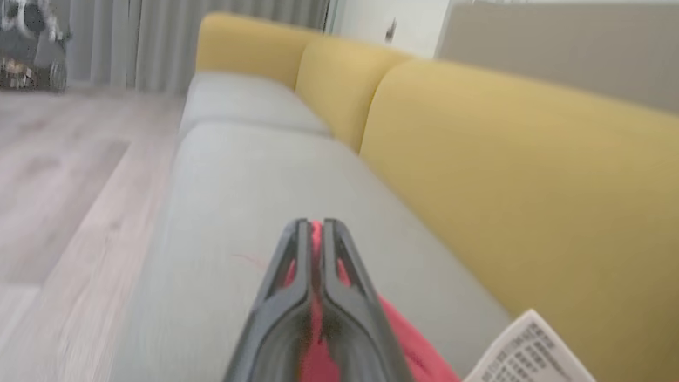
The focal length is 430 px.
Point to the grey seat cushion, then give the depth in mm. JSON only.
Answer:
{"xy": [242, 213], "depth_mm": 742}

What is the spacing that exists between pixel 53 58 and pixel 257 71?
1360mm

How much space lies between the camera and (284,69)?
2593 mm

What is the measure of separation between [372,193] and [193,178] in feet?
1.330

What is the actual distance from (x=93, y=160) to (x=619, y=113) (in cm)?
182.5

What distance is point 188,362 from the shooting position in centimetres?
43.7

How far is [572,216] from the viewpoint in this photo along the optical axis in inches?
25.51

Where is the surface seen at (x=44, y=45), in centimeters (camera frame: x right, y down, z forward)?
(-189.4, -93.8, 259.4)

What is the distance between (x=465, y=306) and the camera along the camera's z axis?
63.1cm

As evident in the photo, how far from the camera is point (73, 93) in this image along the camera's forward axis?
269.5 centimetres

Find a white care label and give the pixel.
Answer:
[521, 370]

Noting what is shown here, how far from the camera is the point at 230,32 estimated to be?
251.0 cm

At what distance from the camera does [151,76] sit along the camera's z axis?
10.669 feet

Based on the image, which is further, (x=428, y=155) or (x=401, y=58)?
(x=401, y=58)

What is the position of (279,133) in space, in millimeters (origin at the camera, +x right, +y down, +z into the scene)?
(-191, -183, 1337)

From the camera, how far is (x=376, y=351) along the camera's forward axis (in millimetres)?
69

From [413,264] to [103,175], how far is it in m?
1.400

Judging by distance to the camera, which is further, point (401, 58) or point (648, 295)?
point (401, 58)

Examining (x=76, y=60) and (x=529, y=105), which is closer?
(x=529, y=105)
